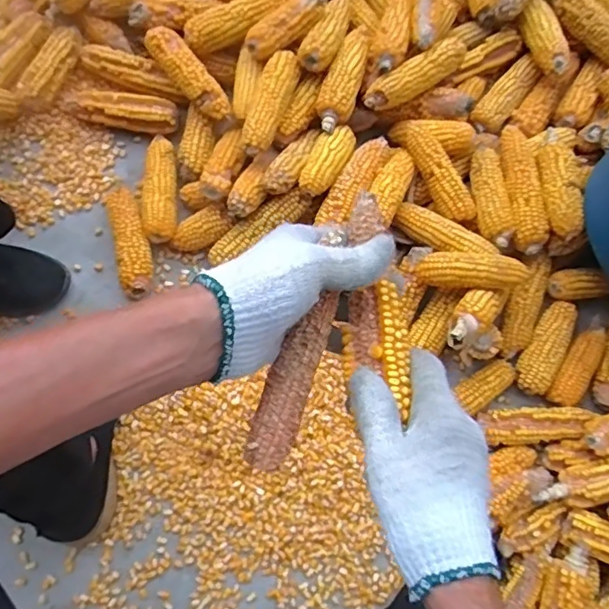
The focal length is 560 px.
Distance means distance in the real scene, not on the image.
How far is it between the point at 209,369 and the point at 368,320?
0.385 ft

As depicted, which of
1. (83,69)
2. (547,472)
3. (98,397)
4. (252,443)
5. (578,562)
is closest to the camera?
(98,397)

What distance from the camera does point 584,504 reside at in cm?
69.6

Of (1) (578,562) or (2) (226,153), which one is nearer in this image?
(1) (578,562)

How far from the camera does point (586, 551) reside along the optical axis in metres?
0.668

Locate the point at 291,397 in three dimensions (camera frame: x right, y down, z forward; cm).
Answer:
(-0.8, 6.2, 37.3)

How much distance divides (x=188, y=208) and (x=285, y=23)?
286 mm

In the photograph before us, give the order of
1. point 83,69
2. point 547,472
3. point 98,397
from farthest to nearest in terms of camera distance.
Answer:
1. point 83,69
2. point 547,472
3. point 98,397

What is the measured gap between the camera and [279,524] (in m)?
0.721

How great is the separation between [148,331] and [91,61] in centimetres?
67.6

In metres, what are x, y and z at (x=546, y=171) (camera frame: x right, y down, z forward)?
(0.331, -0.182, 0.771)

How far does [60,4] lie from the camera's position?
31.76 inches

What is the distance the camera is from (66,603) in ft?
2.248

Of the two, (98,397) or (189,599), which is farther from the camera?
(189,599)

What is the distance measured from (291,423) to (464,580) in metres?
0.138

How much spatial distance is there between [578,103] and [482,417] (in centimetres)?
49.2

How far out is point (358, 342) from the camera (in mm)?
383

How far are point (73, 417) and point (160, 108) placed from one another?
63.0 centimetres

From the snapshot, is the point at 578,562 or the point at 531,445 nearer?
the point at 578,562

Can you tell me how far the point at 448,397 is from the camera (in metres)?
0.349

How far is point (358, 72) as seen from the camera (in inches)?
30.39

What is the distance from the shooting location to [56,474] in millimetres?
587

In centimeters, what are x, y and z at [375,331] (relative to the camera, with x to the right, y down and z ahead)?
(4.8, 1.8, 37.9)
